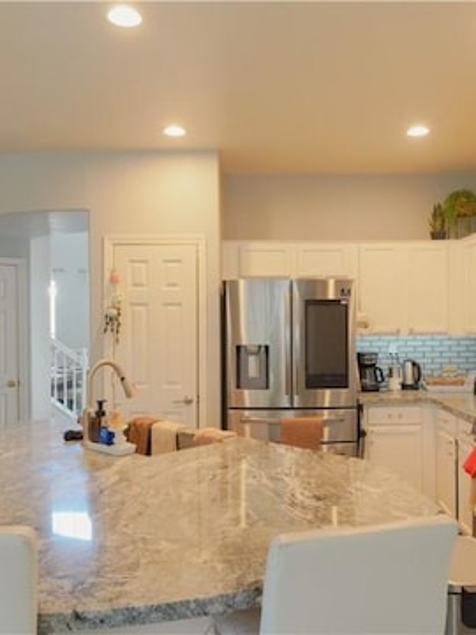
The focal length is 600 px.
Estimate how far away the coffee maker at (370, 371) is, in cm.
487.9
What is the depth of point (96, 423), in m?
2.570
